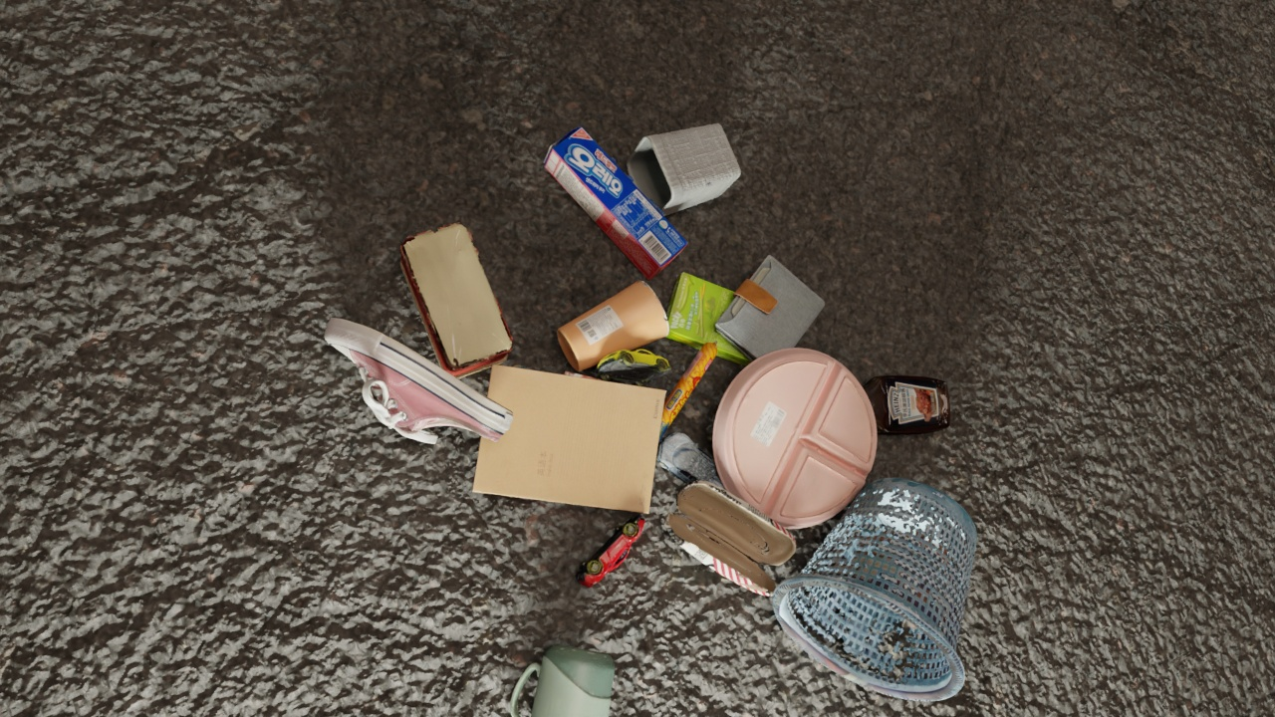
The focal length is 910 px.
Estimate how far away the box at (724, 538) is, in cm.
110.6
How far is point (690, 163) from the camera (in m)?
1.152
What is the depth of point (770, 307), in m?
1.161
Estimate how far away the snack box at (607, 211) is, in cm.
117.2
